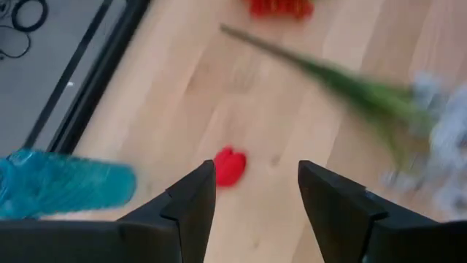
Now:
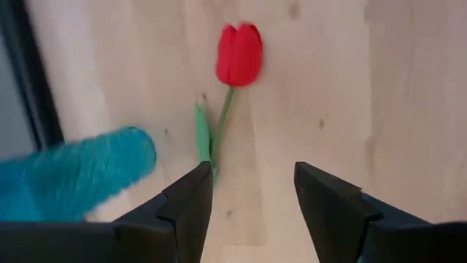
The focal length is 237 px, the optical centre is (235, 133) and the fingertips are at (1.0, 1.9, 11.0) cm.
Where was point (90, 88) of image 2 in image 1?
[121, 126]
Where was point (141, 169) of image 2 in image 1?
[115, 201]
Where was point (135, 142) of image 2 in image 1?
[123, 181]
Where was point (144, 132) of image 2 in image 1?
[134, 177]
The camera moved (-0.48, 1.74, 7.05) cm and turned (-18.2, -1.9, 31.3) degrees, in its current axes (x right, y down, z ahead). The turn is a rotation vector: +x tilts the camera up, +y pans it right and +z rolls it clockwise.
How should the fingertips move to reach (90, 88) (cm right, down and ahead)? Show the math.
Same point in image 1: (121, 126)
Lens distortion: small
Without the rotation = (121, 126) rotated by (18.2, 1.9, -31.3) degrees = (121, 112)
Parallax in x = 121 − 90 = 31 px
Pixels from centre = 121 − 235 = -114 px
Depth = (focal length × move right − pixels from centre × move ahead) ÷ parallax = (237 × (-0.48) − (-114) × 7.05) ÷ 31 = (-113.76 − (-803.7)) ÷ 31 = 689.94 ÷ 31 = 22.3 cm
Right of the camera ≈ -13.7 cm
Down from the camera ≈ -4.4 cm
Offset = (right, down, depth) − fingertips = (-13.7, -4.4, 22.3) − (1.0, 1.9, 11.0) = (-14.7, -6.3, 11.3) cm
Would closing now pinch that exact spot? no
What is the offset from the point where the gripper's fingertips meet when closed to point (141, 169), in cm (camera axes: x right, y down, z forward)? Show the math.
Same point in image 1: (115, 201)
Lens distortion: small
Without the rotation = (115, 201) rotated by (18.2, 1.9, -31.3) degrees = (162, 172)
Parallax in x = 162 − 141 = 21 px
Pixels from centre = 162 − 235 = -73 px
Depth = (focal length × move right − pixels from centre × move ahead) ÷ parallax = (237 × (-0.48) − (-73) × 7.05) ÷ 21 = (-113.76 − (-514.65)) ÷ 21 = 400.89 ÷ 21 = 19.1 cm
Right of the camera = (x − centre x) × depth ÷ focal length = (141 − 235) × 19.1 ÷ 237 = -7.6 cm
Down from the camera = (y − centre y) × depth ÷ focal length = (169 − 133) × 19.1 ÷ 237 = 2.9 cm
Offset = (right, down, depth) − fingertips = (-7.6, 2.9, 19.1) − (1.0, 1.9, 11.0) = (-8.6, 1.0, 8.1) cm
Would closing now pinch that exact spot? no
